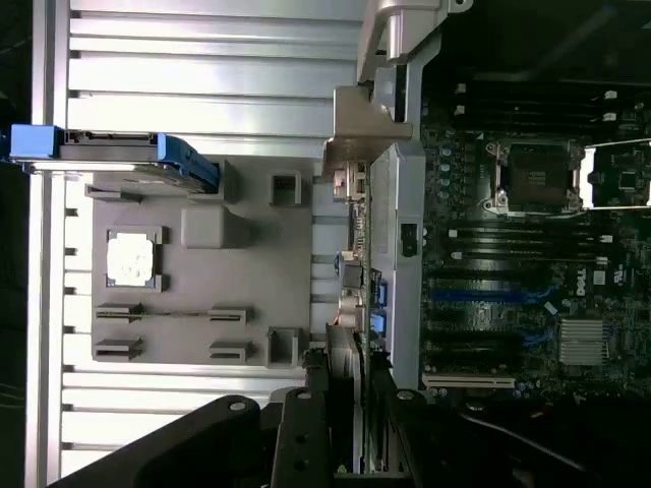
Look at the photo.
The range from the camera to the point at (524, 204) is 0.383 m.
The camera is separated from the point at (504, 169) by 0.382 m.
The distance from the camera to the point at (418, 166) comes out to 0.234 m.
